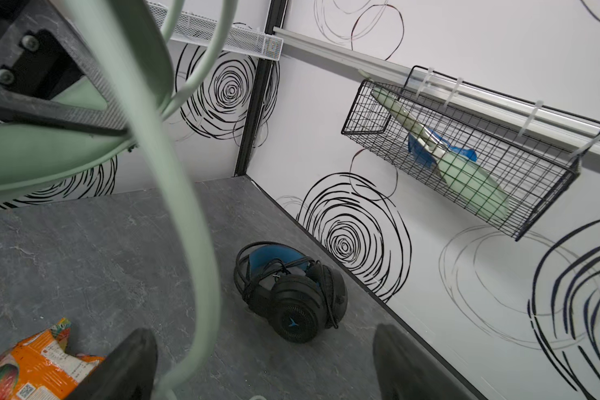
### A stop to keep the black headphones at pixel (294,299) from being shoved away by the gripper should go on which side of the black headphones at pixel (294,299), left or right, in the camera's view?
right

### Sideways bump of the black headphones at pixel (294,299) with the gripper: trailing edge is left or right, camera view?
left

